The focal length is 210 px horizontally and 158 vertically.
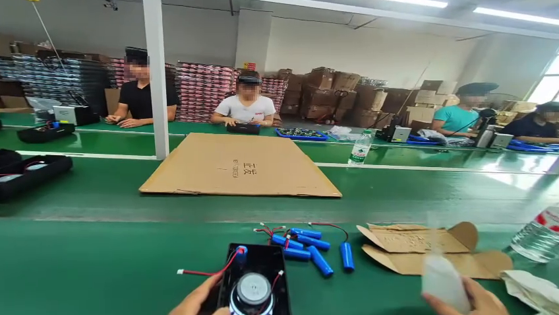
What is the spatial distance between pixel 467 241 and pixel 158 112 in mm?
1011

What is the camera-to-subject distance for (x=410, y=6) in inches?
35.97

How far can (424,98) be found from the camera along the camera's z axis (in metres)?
6.50

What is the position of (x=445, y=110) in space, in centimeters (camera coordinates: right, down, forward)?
(159.6, -61.8, 213.3)

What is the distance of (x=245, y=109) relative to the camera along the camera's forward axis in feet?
4.83

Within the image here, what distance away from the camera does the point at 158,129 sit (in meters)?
0.73

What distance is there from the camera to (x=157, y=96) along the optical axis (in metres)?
0.67

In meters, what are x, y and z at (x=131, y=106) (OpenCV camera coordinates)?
(-1.187, -0.542, 1.497)

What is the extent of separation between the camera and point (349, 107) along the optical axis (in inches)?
214.91

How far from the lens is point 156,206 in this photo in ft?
1.83

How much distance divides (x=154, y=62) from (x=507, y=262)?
1.15 metres

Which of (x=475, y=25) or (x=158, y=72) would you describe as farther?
(x=475, y=25)

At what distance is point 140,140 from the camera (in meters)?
1.24

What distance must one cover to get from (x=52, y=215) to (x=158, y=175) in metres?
0.27

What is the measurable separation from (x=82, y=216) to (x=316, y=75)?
18.525ft

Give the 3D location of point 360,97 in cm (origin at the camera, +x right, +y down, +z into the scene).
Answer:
(215.8, -218.3, 561.0)

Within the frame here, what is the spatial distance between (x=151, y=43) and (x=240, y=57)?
5.78 metres

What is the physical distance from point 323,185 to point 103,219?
650 mm

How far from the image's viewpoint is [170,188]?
2.012 feet
